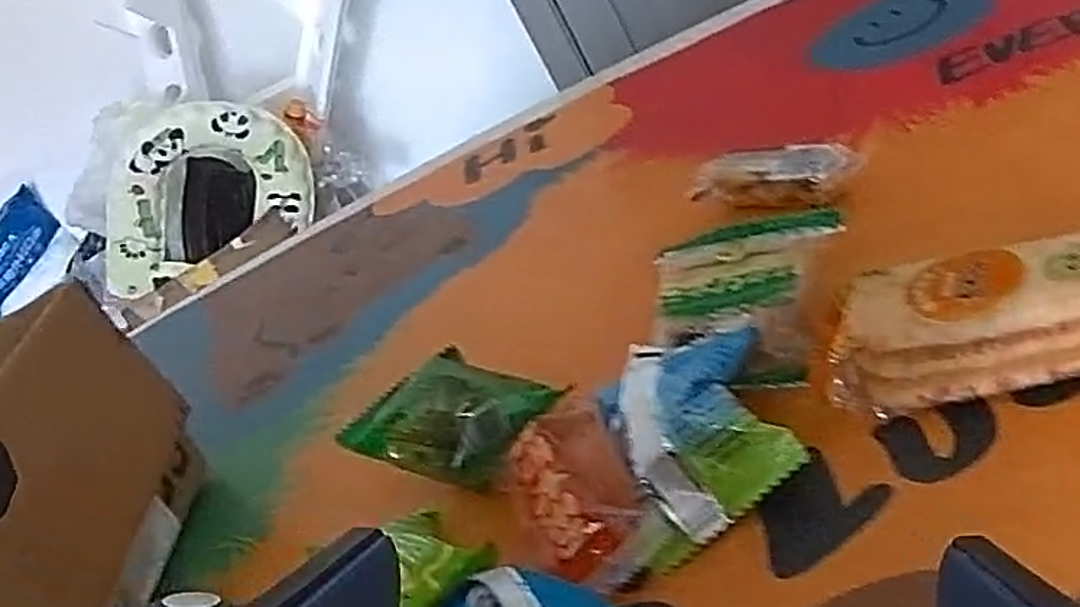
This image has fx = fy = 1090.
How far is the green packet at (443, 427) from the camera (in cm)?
34.2
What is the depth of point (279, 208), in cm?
171.3
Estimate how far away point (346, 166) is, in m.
1.86
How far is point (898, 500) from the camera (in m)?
0.25
